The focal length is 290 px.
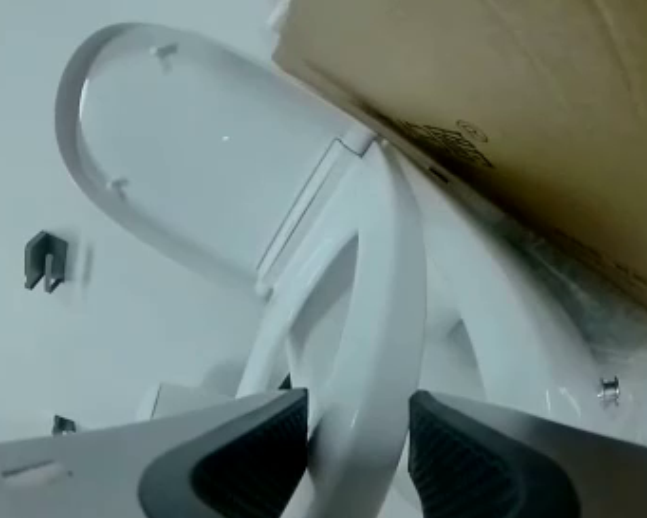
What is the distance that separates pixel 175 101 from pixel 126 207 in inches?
8.89

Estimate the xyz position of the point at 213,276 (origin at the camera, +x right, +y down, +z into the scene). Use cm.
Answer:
(-21.5, 3.3, 55.4)

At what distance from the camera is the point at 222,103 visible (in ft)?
1.391

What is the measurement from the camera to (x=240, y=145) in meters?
0.461

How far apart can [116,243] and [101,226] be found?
0.219 ft

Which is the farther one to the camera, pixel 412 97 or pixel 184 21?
pixel 184 21

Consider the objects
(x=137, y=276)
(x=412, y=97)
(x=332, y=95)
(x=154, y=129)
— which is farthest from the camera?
(x=137, y=276)

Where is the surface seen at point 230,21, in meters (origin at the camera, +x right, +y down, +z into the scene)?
(-0.232, -0.540, 0.546)

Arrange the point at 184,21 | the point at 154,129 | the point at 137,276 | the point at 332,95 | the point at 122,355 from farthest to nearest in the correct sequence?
1. the point at 122,355
2. the point at 137,276
3. the point at 184,21
4. the point at 154,129
5. the point at 332,95

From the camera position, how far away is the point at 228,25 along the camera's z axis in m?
0.550

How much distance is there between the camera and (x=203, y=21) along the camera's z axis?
535 millimetres

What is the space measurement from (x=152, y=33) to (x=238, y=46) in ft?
0.934

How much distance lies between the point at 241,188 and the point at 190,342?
775 millimetres

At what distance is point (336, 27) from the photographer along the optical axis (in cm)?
19.6

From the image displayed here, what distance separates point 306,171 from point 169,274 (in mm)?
635

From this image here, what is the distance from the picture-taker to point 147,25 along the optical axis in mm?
332

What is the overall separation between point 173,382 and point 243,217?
0.980 metres

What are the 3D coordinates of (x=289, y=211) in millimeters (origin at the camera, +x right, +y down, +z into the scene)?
(-62, -85, 514)

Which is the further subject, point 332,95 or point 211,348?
point 211,348

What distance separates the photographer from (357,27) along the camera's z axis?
17.5 centimetres

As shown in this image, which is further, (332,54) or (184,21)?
(184,21)

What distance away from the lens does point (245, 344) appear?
3.609ft

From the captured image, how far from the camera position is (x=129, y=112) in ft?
1.399
